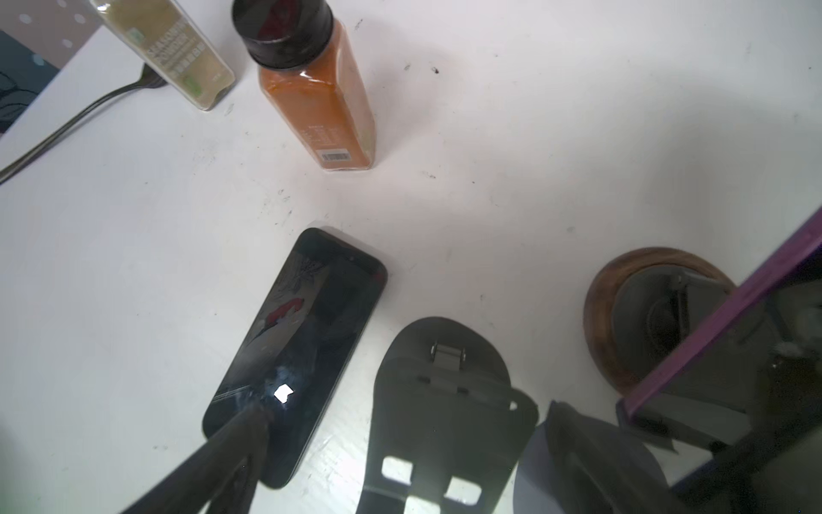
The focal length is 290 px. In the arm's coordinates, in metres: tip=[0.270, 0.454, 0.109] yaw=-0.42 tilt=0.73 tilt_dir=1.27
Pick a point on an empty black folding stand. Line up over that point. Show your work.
Empty black folding stand: pixel (444, 401)
Where the gripper would land: (409, 409)
Error right in the picture ≈ 0.013 m
Error up in the picture ≈ 0.003 m
Picture right, in the arm's axes = (cos(yaw), sin(yaw)) = (cos(-0.42), sin(-0.42)) = (0.913, -0.408)
Picture up, in the arm's axes = (-sin(yaw), cos(yaw)) = (0.408, 0.913)
Move = error right × picture right + error up × picture up = 0.013 × (0.913, -0.408) + 0.003 × (0.408, 0.913) = (0.013, -0.003) m
New position = tip + move = (0.270, 0.454) + (0.013, -0.003) = (0.283, 0.451) m
Distance to move = √(0.013² + (-0.003)²) = 0.013 m
Lined up already (within 0.02 m)? 0.013 < 0.02, so yes
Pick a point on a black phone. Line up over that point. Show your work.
Black phone: pixel (302, 339)
Where the gripper would land: (409, 409)
Error right in the picture ≈ -0.079 m
Error up in the picture ≈ 0.023 m
Picture right, in the arm's axes = (cos(yaw), sin(yaw)) = (cos(-0.42), sin(-0.42)) = (0.913, -0.408)
Picture up, in the arm's axes = (-sin(yaw), cos(yaw)) = (0.408, 0.913)
Move = error right × picture right + error up × picture up = -0.079 × (0.913, -0.408) + 0.023 × (0.408, 0.913) = (-0.063, 0.053) m
New position = tip + move = (0.270, 0.454) + (-0.063, 0.053) = (0.207, 0.507) m
Distance to move = √((-0.063)² + 0.053²) = 0.082 m
Lined up already (within 0.02 m)? 0.082 ≥ 0.02, so no
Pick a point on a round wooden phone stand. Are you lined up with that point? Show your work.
Round wooden phone stand: pixel (600, 312)
Where the gripper would land: (409, 409)
Error right in the picture ≈ 0.110 m
Error up in the picture ≈ 0.036 m
Picture right, in the arm's axes = (cos(yaw), sin(yaw)) = (cos(-0.42), sin(-0.42)) = (0.913, -0.408)
Picture up, in the arm's axes = (-sin(yaw), cos(yaw)) = (0.408, 0.913)
Move = error right × picture right + error up × picture up = 0.110 × (0.913, -0.408) + 0.036 × (0.408, 0.913) = (0.115, -0.012) m
New position = tip + move = (0.270, 0.454) + (0.115, -0.012) = (0.385, 0.442) m
Distance to move = √(0.115² + (-0.012)²) = 0.116 m
Lined up (within 0.02 m)? 0.116 ≥ 0.02, so no
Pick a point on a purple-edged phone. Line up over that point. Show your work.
Purple-edged phone: pixel (752, 356)
Where the gripper would land: (409, 409)
Error right in the picture ≈ 0.126 m
Error up in the picture ≈ 0.017 m
Picture right, in the arm's axes = (cos(yaw), sin(yaw)) = (cos(-0.42), sin(-0.42)) = (0.913, -0.408)
Picture up, in the arm's axes = (-sin(yaw), cos(yaw)) = (0.408, 0.913)
Move = error right × picture right + error up × picture up = 0.126 × (0.913, -0.408) + 0.017 × (0.408, 0.913) = (0.122, -0.036) m
New position = tip + move = (0.270, 0.454) + (0.122, -0.036) = (0.392, 0.418) m
Distance to move = √(0.122² + (-0.036)²) = 0.127 m
Lined up already (within 0.02 m)? 0.127 ≥ 0.02, so no
